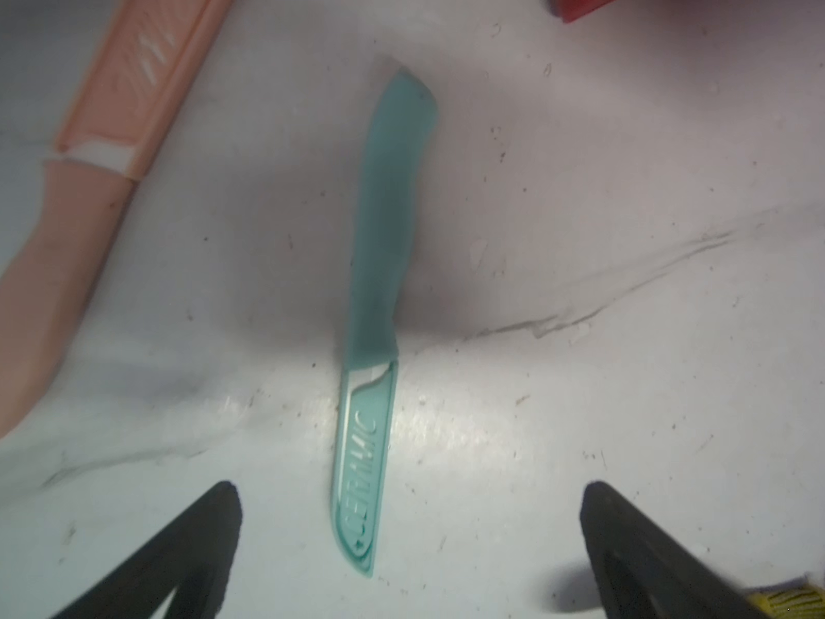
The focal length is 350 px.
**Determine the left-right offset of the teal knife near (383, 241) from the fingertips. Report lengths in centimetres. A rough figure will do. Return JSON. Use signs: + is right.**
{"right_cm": -1}

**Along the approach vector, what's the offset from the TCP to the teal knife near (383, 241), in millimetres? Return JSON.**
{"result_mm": 50}

